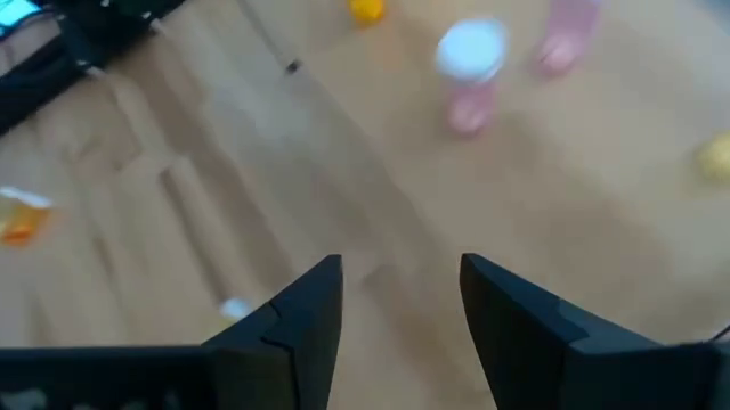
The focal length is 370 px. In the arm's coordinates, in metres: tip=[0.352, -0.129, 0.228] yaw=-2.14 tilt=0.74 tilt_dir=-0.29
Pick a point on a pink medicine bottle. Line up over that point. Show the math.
Pink medicine bottle: pixel (472, 44)
Going straight down, the gripper lands at: (448, 314)
Error right in the picture ≈ 0.028 m
Error up in the picture ≈ 0.100 m
Picture right, in the arm's axes = (cos(yaw), sin(yaw)) = (cos(-2.14), sin(-2.14)) = (-0.539, -0.842)
Picture up, in the arm's axes = (-sin(yaw), cos(yaw)) = (0.842, -0.539)
Move = error right × picture right + error up × picture up = 0.028 × (-0.539, -0.842) + 0.100 × (0.842, -0.539) = (0.069, -0.077) m
New position = tip + move = (0.352, -0.129) + (0.069, -0.077) = (0.421, -0.206) m
Length of the move = √(0.069² + (-0.077)²) = 0.103 m
Lined up before the move (within 0.02 m)? 0.103 ≥ 0.02, so no
